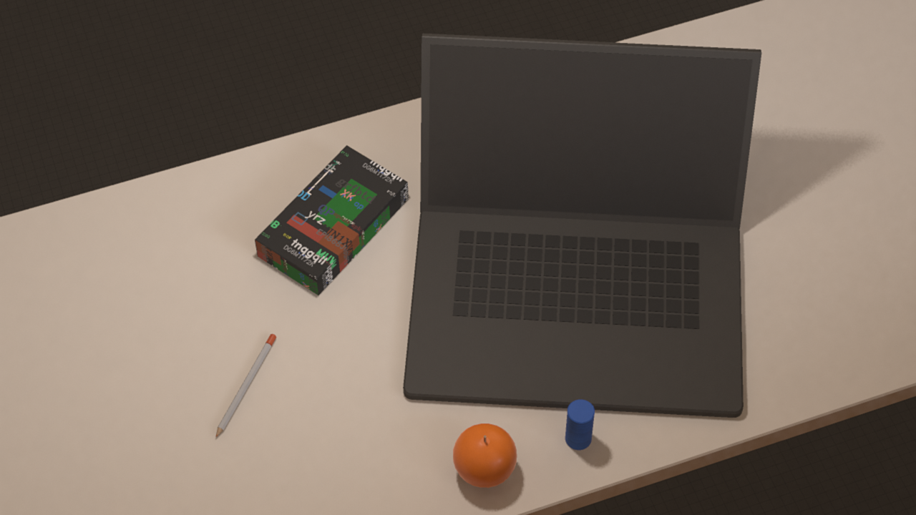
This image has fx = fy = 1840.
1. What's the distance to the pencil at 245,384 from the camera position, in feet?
6.4 ft
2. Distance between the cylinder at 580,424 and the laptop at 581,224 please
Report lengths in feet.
0.9 ft
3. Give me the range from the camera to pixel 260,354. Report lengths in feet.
6.4 ft
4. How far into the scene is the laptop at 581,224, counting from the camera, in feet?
6.7 ft
